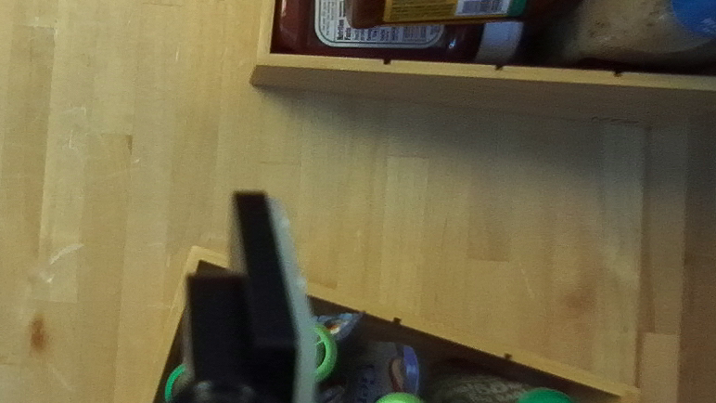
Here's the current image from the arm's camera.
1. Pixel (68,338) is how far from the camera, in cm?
60.9 centimetres.
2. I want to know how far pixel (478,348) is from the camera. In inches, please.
22.9 inches.
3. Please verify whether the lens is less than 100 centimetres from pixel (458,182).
Yes.
